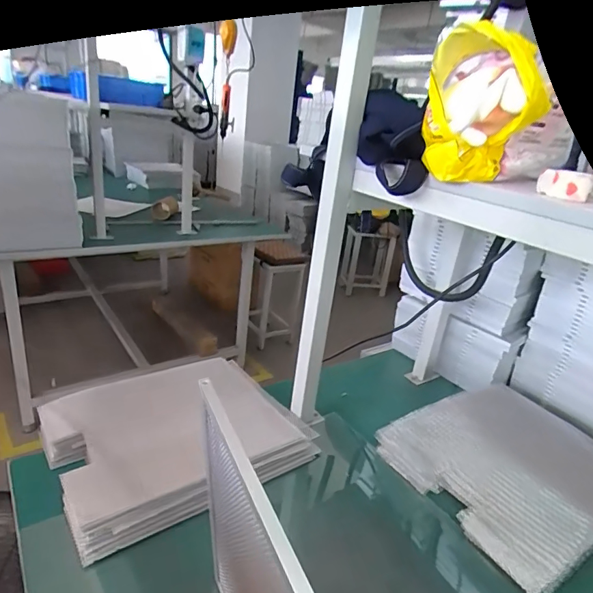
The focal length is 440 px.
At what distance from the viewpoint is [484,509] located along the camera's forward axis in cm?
59.8

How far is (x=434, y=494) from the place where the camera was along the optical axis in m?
0.66

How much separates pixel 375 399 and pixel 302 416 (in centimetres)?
25.3

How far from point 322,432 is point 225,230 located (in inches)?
45.39

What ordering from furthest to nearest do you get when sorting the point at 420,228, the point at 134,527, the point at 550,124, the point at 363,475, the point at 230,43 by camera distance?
the point at 230,43 > the point at 363,475 > the point at 420,228 > the point at 134,527 > the point at 550,124

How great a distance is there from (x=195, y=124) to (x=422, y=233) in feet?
3.33

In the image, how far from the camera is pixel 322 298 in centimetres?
68.6

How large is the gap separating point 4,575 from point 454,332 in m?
1.02

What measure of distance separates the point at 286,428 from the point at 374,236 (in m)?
2.16

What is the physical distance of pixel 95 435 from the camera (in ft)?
2.21

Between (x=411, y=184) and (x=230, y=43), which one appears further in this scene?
(x=230, y=43)

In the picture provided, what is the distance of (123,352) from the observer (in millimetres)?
2278

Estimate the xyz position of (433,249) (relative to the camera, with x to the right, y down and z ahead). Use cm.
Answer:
(28.4, -9.7, 92.1)

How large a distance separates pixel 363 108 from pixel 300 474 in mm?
781

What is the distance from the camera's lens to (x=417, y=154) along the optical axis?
520 mm

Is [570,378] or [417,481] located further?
[570,378]

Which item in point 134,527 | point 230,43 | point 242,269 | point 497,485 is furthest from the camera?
point 242,269

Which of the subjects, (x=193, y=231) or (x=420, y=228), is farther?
(x=193, y=231)

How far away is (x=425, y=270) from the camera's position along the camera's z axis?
0.95m

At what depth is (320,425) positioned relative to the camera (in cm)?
97.1

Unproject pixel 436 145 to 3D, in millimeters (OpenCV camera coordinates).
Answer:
(154, -165, 486)

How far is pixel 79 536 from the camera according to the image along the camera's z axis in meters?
0.52

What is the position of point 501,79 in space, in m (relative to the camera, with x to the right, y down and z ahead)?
(0.193, -0.204, 0.418)
